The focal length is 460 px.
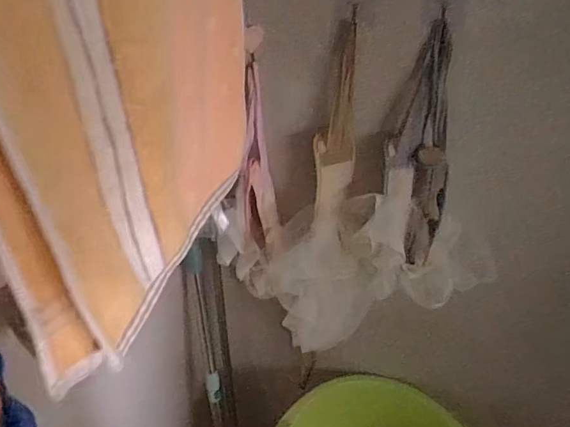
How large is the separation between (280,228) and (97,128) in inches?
21.08

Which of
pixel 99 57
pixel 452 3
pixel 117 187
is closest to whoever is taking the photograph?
pixel 99 57

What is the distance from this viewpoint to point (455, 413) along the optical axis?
867mm

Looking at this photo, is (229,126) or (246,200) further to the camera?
(246,200)

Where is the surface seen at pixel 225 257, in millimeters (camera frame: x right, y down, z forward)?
(-105, 78, 817)

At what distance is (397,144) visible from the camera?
26.40 inches

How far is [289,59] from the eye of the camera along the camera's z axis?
746 millimetres

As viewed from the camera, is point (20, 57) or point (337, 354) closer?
point (20, 57)

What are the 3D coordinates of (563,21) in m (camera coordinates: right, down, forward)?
(0.280, -0.193, 0.456)

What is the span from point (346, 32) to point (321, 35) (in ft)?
0.177

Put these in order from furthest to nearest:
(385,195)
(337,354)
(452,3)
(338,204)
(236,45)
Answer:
(337,354) > (338,204) > (385,195) > (452,3) > (236,45)

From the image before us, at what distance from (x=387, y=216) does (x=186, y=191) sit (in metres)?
0.368

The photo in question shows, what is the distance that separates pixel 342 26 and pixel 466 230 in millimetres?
345

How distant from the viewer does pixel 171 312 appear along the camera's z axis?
2.923 feet

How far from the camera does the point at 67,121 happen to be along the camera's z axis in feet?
0.839

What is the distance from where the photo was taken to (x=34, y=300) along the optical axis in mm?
280

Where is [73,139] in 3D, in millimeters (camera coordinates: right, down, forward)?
(-121, -42, 266)

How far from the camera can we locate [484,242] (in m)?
0.641

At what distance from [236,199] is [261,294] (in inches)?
7.56

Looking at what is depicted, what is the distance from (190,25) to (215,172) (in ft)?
0.491

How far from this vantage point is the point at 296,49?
0.733 meters

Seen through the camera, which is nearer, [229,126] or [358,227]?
[229,126]

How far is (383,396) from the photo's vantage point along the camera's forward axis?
101.1 centimetres
